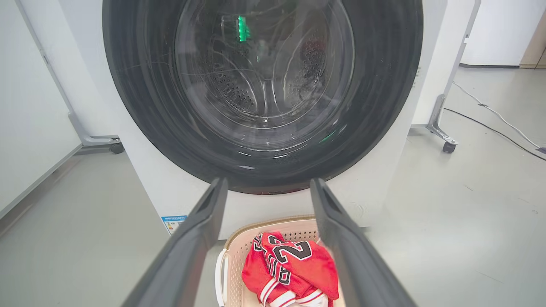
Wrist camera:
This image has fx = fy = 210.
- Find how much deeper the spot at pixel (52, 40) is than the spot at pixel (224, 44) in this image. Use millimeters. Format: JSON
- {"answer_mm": 368}
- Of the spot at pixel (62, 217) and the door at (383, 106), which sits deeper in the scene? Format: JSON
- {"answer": "spot at pixel (62, 217)"}
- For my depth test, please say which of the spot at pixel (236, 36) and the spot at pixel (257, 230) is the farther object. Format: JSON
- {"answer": "spot at pixel (257, 230)"}
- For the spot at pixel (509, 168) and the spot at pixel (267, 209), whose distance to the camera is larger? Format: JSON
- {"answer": "spot at pixel (509, 168)"}
